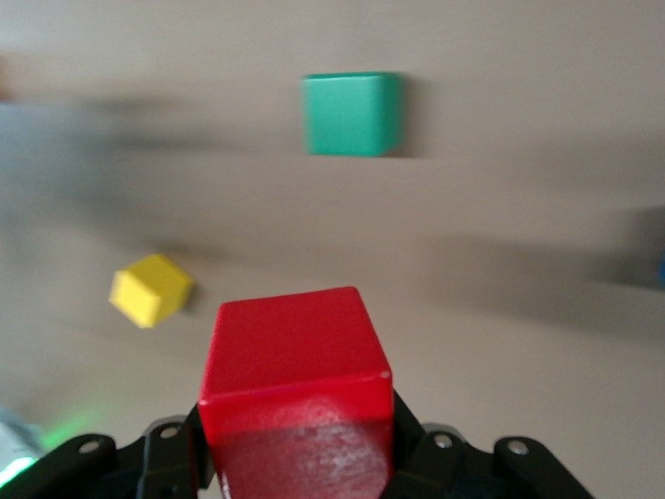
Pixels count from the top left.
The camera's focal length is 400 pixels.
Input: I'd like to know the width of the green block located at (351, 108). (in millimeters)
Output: ~49 mm.
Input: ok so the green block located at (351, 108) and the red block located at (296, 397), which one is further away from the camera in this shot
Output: The green block.
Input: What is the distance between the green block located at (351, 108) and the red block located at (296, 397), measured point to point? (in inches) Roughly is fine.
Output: ~8 in.
